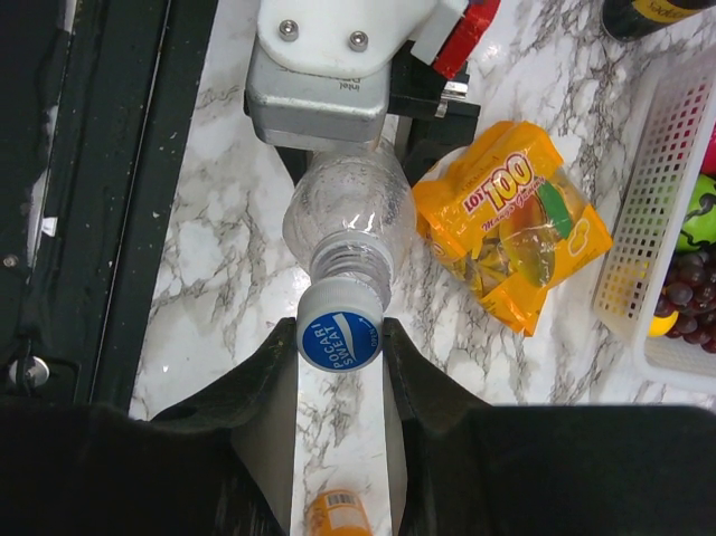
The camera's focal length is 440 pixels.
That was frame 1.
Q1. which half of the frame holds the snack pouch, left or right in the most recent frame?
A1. right

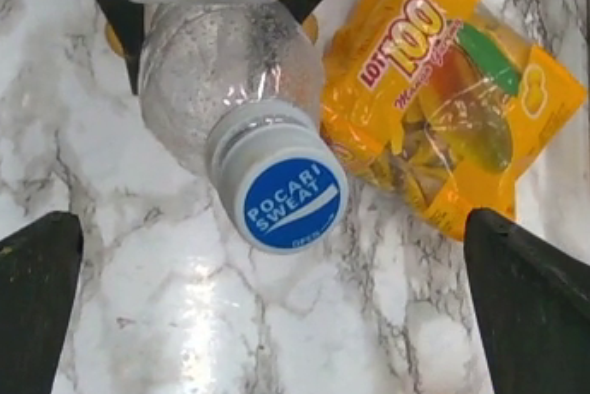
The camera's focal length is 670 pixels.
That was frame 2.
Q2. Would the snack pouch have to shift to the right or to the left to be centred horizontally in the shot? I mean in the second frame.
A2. left

